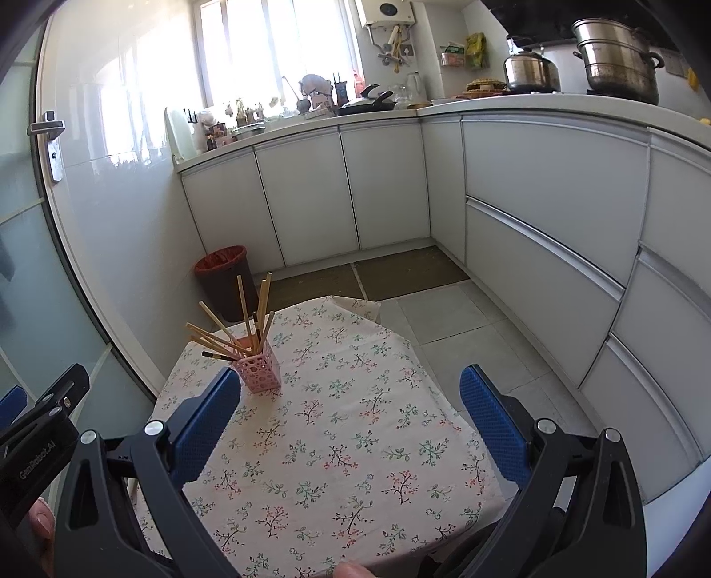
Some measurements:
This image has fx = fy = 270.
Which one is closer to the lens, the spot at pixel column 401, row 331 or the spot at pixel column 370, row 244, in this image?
spot at pixel column 401, row 331
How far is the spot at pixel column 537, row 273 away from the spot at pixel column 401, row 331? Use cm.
53.1
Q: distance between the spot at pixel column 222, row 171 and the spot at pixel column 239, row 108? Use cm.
73.1
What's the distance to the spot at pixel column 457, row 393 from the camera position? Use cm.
73.4
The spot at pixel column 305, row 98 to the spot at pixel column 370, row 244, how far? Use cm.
110.5
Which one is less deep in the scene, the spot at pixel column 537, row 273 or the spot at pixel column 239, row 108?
spot at pixel column 537, row 273
